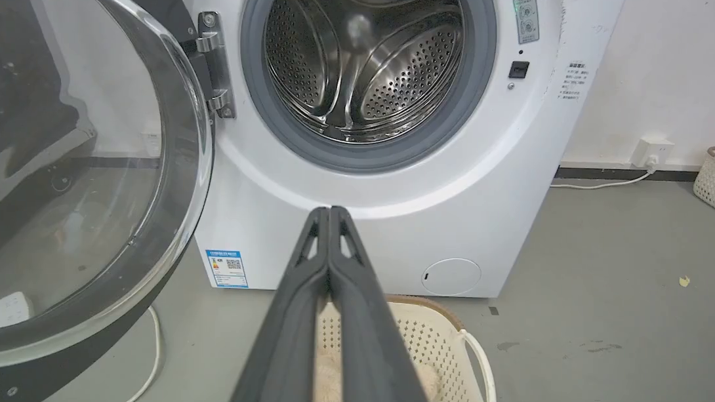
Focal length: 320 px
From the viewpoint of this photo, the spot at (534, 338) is 649 millimeters away.
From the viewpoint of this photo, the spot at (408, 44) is 747 millimeters away.
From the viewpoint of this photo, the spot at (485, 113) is 470 millimeters away.
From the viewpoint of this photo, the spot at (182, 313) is 649 millimeters away.
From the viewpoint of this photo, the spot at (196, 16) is 391 millimeters away.
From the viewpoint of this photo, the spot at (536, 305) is 715 millimeters away.
